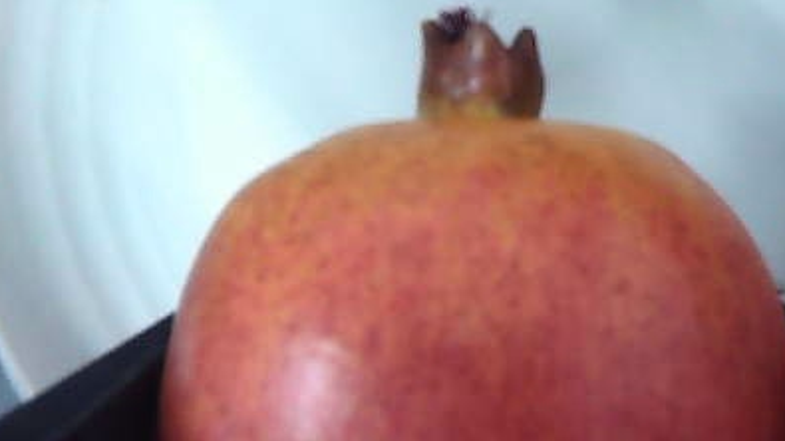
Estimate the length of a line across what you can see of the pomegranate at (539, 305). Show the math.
Real size ≈ 6.5 cm
Edges: (181, 305), (780, 305)
Size in pixels = 780 - 181 = 599 px
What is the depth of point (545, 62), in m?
0.189
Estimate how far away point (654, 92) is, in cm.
18.7
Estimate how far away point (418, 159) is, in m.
0.094
